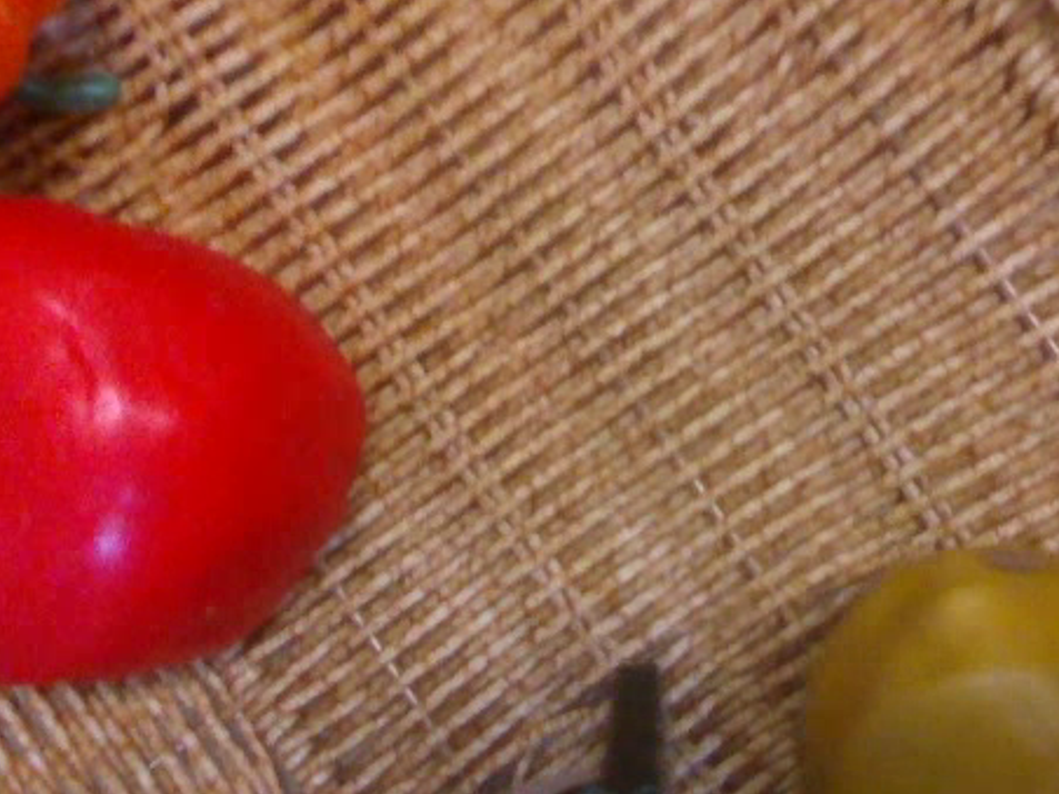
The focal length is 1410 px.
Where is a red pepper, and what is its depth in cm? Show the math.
Position in the image: (106, 441)
Edges: (135, 228), (135, 671)
Span in pixels = 671 - 228 = 443 px
Real span ~ 6.1 cm
Depth = focal length * real span / span in pixels = 1410 * 6.1 / 443 = 19.4 cm
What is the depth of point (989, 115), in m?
0.212
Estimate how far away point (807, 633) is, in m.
0.222
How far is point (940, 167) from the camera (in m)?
0.214
